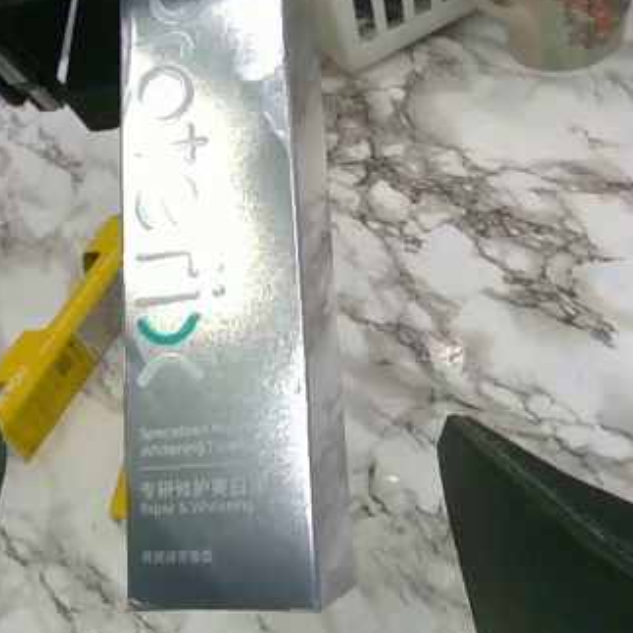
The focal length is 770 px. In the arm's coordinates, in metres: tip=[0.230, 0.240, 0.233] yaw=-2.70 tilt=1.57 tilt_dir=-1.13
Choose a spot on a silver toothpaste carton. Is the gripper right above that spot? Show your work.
Silver toothpaste carton: at (236, 459)
Spot straight below the gripper: (238, 476)
Offset right in the image ~ -0.001 m
Offset up in the image ~ 0.004 m
Image right, in the arm's axes = (cos(yaw), sin(yaw)) = (cos(-2.70), sin(-2.70)) = (-0.904, -0.427)
Image up, in the arm's axes = (-sin(yaw), cos(yaw)) = (0.427, -0.904)
Move = offset right * image right + offset up * image up = -0.001 * (-0.904, -0.427) + 0.004 * (0.427, -0.904) = (0.003, -0.003) m
Target = tip + move = (0.230, 0.240) + (0.003, -0.003) = (0.233, 0.237) m
Distance to move = sqrt(0.003**2 + (-0.003)**2) = 0.004 m
Lined up (within 0.02 m)? 0.004 < 0.02, so yes
